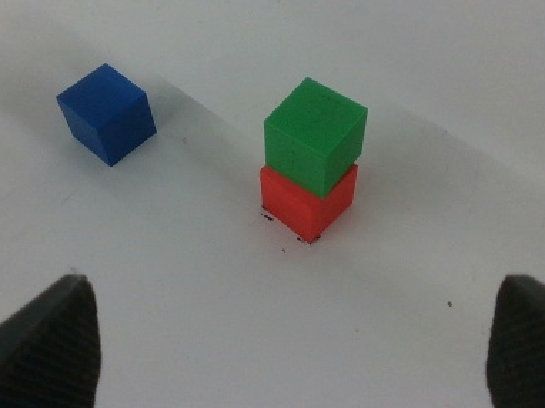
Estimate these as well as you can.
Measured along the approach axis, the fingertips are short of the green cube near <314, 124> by 28.9 centimeters.
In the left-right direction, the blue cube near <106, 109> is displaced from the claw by 12.7 centimeters to the left.
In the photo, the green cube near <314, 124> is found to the right of the gripper.
